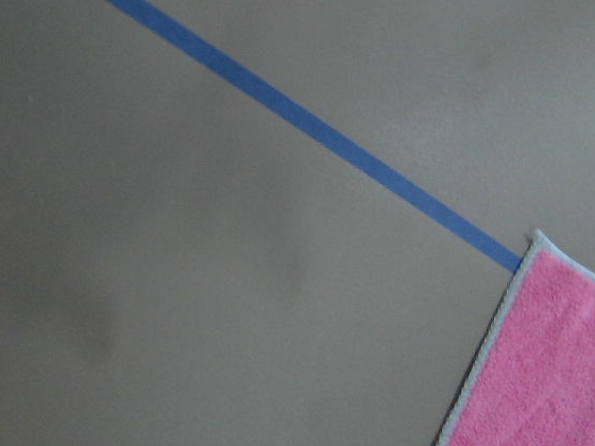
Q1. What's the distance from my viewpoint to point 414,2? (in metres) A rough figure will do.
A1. 0.26 metres or so.

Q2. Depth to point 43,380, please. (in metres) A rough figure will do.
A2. It's roughly 0.20 metres from the lens.

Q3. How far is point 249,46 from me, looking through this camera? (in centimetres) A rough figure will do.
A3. About 23 centimetres.

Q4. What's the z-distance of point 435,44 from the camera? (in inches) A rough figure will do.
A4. 10 inches.

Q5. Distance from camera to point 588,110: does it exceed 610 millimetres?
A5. No.

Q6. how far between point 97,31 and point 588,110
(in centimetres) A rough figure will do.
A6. About 28 centimetres, straight-line.

